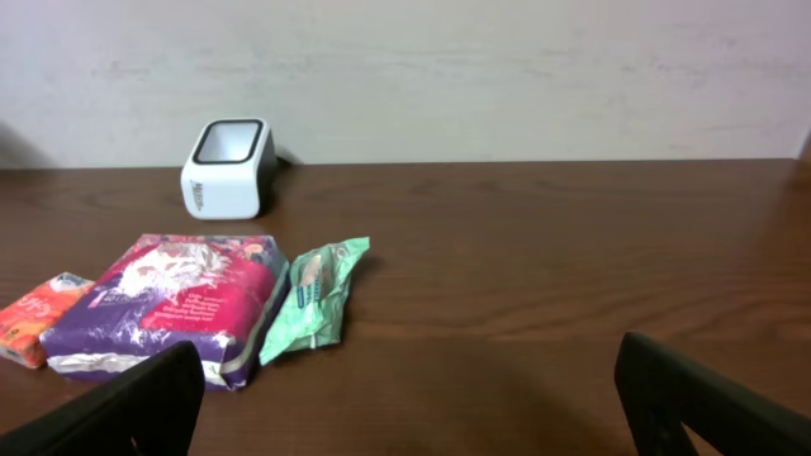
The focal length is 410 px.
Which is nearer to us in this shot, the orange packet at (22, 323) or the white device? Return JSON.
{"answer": "orange packet"}
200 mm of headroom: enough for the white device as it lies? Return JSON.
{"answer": true}
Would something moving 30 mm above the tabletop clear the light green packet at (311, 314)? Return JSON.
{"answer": false}
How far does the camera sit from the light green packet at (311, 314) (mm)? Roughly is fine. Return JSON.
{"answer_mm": 285}
